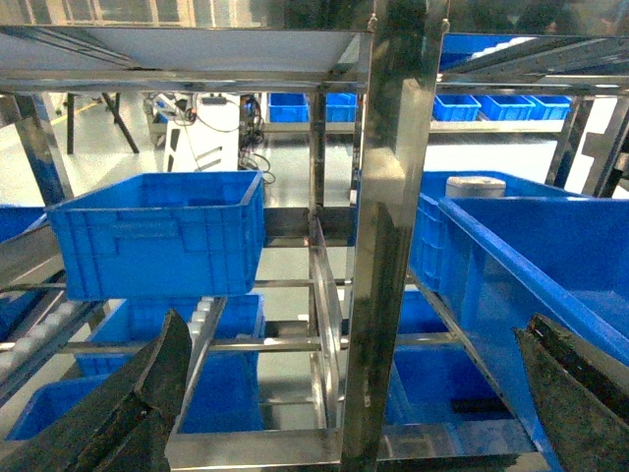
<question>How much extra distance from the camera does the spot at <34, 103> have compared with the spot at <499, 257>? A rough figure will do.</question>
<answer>438 millimetres</answer>
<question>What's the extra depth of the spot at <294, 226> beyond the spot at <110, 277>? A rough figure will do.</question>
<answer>414 millimetres</answer>
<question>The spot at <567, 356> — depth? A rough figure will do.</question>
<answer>83 millimetres</answer>
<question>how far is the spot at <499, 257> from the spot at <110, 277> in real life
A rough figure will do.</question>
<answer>593 millimetres</answer>
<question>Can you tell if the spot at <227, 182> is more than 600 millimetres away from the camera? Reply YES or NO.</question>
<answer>YES</answer>
